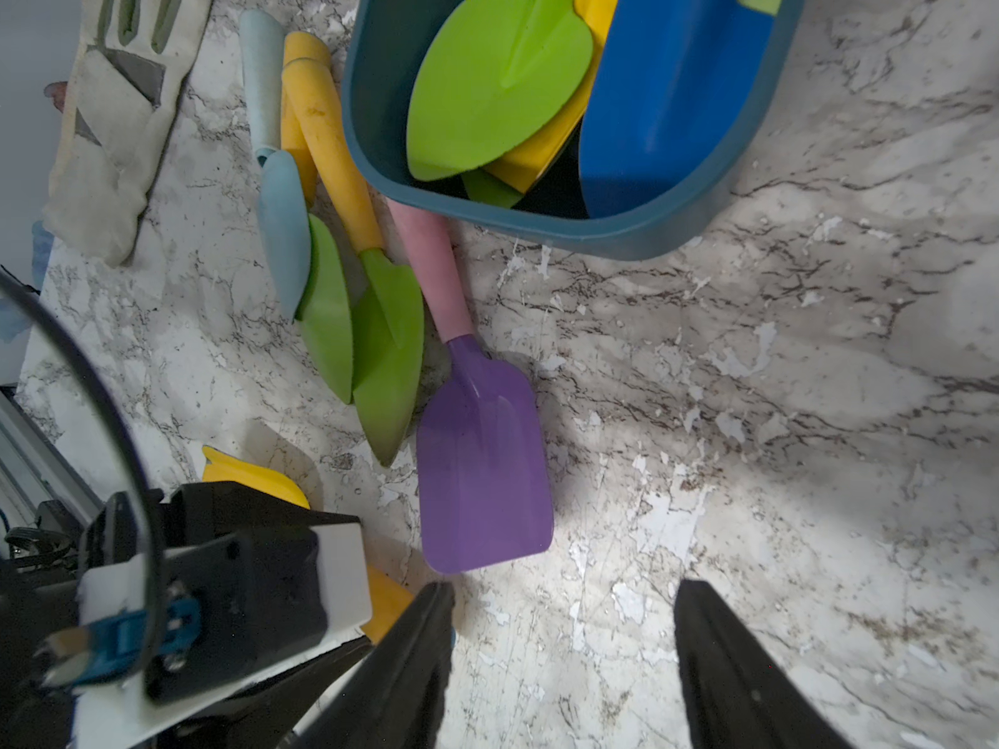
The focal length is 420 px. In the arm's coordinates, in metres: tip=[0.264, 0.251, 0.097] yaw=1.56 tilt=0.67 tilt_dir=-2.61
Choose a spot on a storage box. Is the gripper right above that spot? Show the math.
Storage box: at (598, 233)
Going straight down, the gripper lands at: (637, 520)
Offset right in the picture ≈ 0.004 m
Offset up in the picture ≈ 0.091 m
Picture right, in the arm's axes = (cos(yaw), sin(yaw)) = (cos(1.56), sin(1.56)) = (0.011, 1.000)
Picture up, in the arm's axes = (-sin(yaw), cos(yaw)) = (-1.000, 0.011)
Move = offset right · picture right + offset up · picture up = 0.004 · (0.011, 1.000) + 0.091 · (-1.000, 0.011) = (-0.091, 0.005) m
Target = tip + move = (0.264, 0.251) + (-0.091, 0.005) = (0.173, 0.256) m
Length of the move = √((-0.091)² + 0.005²) = 0.091 m
Lined up (within 0.02 m)? 0.091 ≥ 0.02, so no
